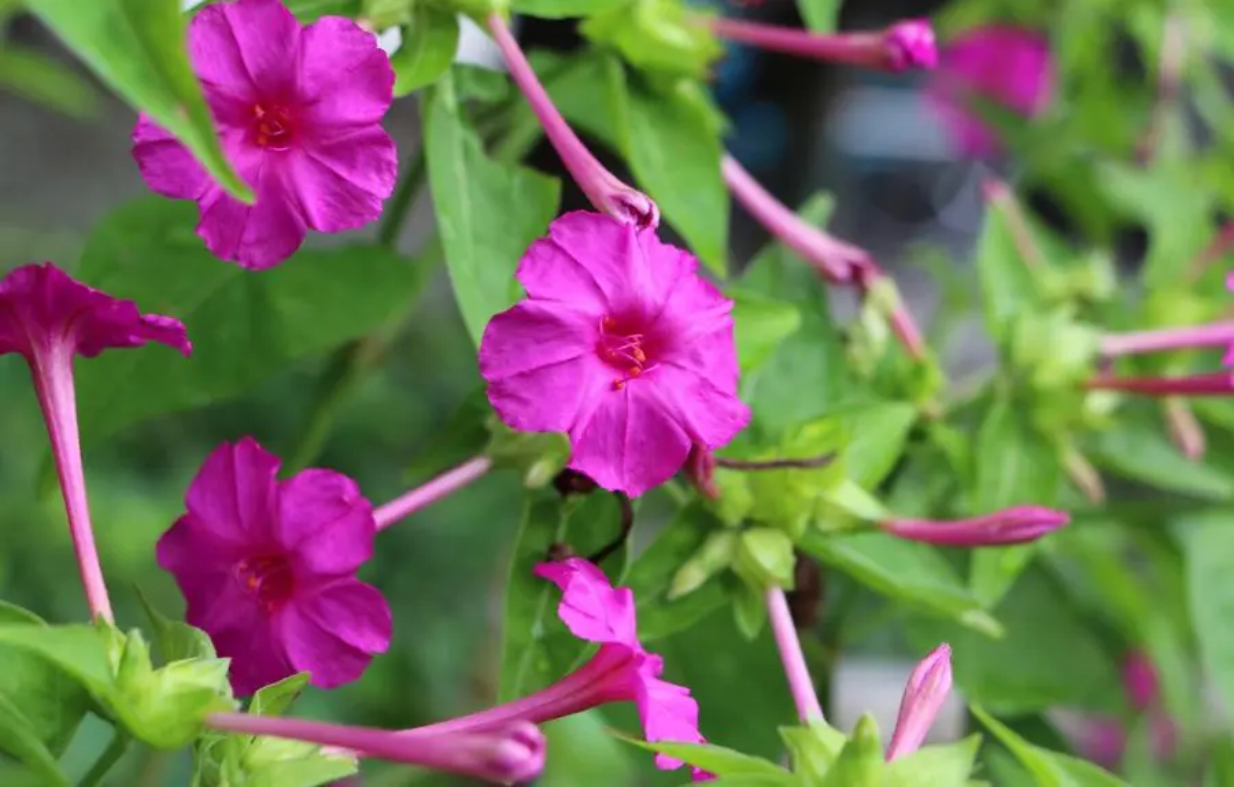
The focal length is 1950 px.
| nearest to cam (the green leaf @ (221, 313)|the flower center @ (624, 350)) | the flower center |
| the pink flower @ (614, 354) depth from viewpoint | 8 inches |
| the spot at pixel (683, 111) or the pink stem @ (69, 466) farther away | the spot at pixel (683, 111) |
| the flower petal @ (628, 440) distance from viewpoint | 8 inches |
| the spot at pixel (680, 394) camera range | 8 inches |
| depth of the long floral tube @ (571, 141) | 8 inches |
| larger camera distance the spot at pixel (587, 358) or the spot at pixel (100, 392) | the spot at pixel (100, 392) |
